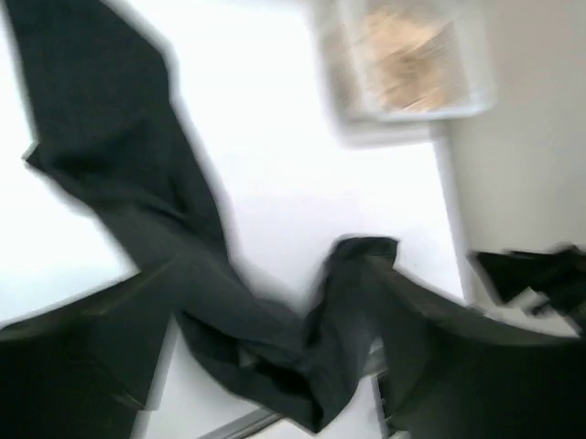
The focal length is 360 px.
(1) Tell me whether point (58, 383) is closer to the camera than point (220, 345). (yes/no)
Solution: Yes
(2) Could you figure out which of point (351, 94) and point (428, 408) is farther away? Reply in plain English.
Solution: Point (351, 94) is more distant.
(3) Now find how far point (351, 94) is from point (428, 408). Use inches. Reply in plain English.
Solution: Estimated: 25 inches.
